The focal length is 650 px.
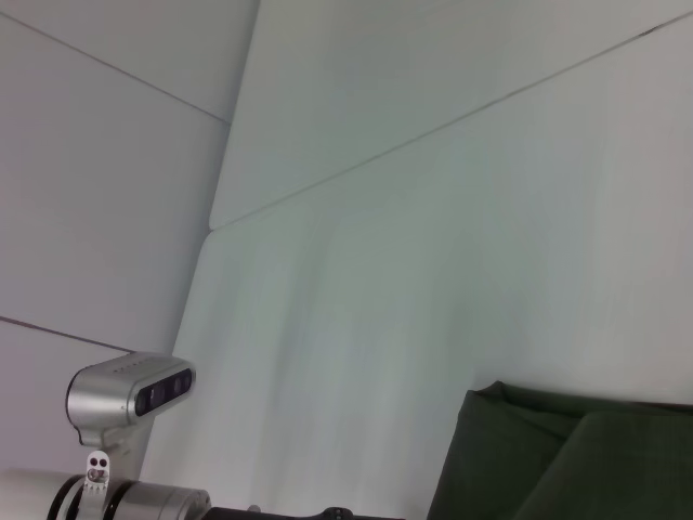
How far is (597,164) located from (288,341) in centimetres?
37.4

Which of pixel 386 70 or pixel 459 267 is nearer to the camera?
pixel 459 267

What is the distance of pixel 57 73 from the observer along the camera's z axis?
947 mm

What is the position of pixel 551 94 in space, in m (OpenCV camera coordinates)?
(0.142, -0.120, 0.473)

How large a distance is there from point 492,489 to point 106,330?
725 millimetres

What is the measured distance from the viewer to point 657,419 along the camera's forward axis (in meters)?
0.315

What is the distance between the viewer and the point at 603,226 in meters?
0.399

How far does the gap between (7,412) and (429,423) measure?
0.645 metres

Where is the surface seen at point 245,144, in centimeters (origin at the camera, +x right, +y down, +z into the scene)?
(-16.3, -17.7, 99.1)

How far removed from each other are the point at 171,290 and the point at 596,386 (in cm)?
76.4

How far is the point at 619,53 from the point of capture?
434mm

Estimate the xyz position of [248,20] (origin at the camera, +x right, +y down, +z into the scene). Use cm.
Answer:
(-18.3, -42.0, 114.8)

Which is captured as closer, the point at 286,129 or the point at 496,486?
the point at 496,486

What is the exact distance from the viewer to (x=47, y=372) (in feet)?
2.942

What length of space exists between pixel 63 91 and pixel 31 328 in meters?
0.340

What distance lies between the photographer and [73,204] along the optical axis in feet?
3.083

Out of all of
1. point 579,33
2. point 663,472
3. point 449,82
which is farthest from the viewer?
point 449,82

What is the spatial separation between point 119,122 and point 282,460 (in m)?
0.612

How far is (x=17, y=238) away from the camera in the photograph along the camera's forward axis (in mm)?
892

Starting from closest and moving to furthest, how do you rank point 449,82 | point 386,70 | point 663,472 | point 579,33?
point 663,472 → point 579,33 → point 449,82 → point 386,70

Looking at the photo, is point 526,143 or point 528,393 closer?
point 528,393

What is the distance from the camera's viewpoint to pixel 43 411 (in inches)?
35.00

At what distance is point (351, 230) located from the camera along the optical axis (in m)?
0.643
